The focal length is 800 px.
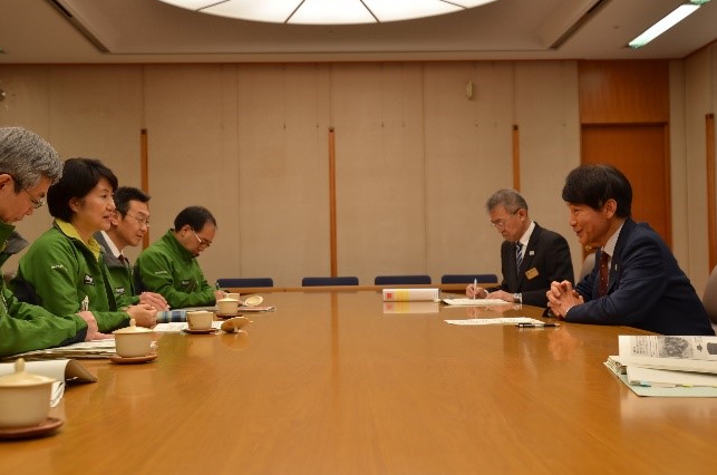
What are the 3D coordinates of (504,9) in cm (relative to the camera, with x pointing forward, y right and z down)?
(842, 153, -238)

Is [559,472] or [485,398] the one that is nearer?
[559,472]

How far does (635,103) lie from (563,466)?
9.50 meters

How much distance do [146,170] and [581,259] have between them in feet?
17.9

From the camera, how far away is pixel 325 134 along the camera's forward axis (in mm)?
9915

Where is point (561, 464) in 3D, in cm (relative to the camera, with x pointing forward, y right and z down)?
(109, 28, 31)

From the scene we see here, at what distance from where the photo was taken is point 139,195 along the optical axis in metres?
5.07

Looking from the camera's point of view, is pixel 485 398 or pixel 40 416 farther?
pixel 485 398

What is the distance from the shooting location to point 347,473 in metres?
1.07

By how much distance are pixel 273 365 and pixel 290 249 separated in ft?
25.6

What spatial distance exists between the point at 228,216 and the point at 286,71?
192 cm

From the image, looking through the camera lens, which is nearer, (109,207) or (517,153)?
(109,207)

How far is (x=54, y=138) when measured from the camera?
9725 mm

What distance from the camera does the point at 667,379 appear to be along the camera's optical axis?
1688 millimetres

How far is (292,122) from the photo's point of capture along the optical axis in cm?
991

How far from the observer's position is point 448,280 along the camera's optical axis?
849cm

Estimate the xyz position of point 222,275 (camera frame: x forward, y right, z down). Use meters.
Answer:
(9.89, -1.67, 0.47)

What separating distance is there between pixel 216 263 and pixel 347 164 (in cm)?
201

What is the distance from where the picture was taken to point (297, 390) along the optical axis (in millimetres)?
1709

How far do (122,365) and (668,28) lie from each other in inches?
310

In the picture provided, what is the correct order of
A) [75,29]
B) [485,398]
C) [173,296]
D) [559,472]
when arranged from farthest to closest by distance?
[75,29], [173,296], [485,398], [559,472]

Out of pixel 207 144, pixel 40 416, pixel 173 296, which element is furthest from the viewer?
pixel 207 144

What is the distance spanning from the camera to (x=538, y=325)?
3046 mm
